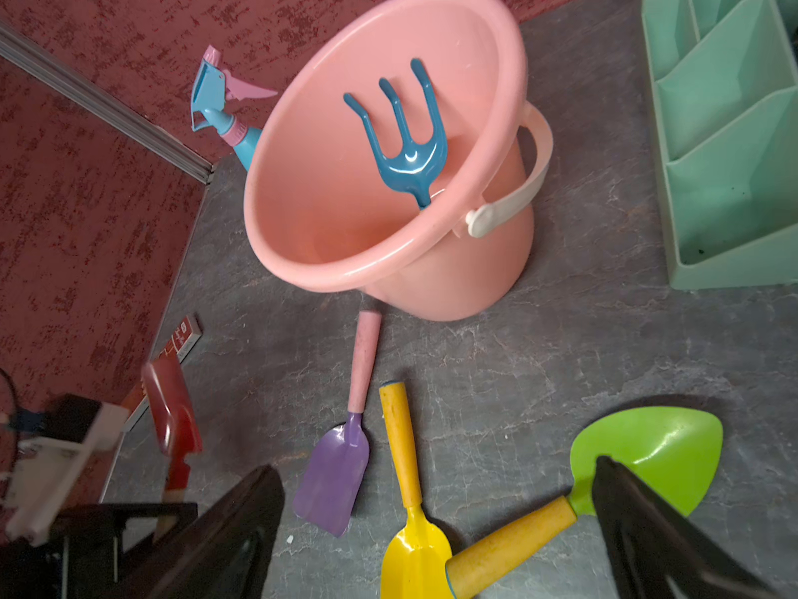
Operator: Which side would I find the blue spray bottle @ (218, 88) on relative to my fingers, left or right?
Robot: Left
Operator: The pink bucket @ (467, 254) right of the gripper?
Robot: Yes
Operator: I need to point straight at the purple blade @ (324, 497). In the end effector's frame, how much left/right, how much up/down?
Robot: Left 11.0 centimetres, down 23.1 centimetres
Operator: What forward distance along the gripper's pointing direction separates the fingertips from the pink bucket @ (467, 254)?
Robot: 15.6 centimetres
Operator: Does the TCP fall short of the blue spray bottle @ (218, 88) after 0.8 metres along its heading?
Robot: No
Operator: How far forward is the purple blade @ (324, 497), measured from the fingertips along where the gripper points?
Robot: 15.0 centimetres
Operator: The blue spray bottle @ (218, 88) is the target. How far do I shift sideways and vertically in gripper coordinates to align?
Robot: Left 23.8 centimetres, up 11.1 centimetres
